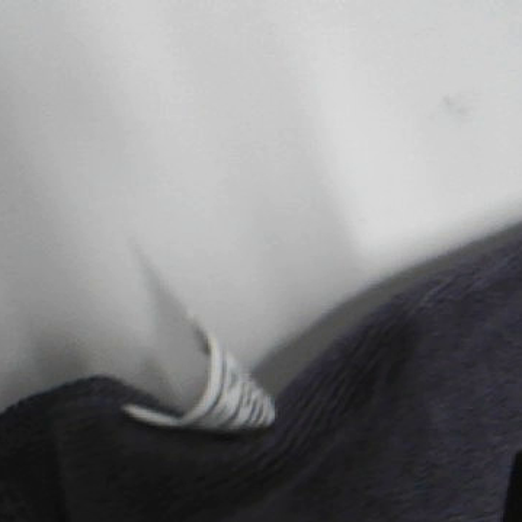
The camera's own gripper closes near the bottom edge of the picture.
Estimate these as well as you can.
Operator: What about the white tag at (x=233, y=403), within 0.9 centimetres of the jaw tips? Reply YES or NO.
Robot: NO
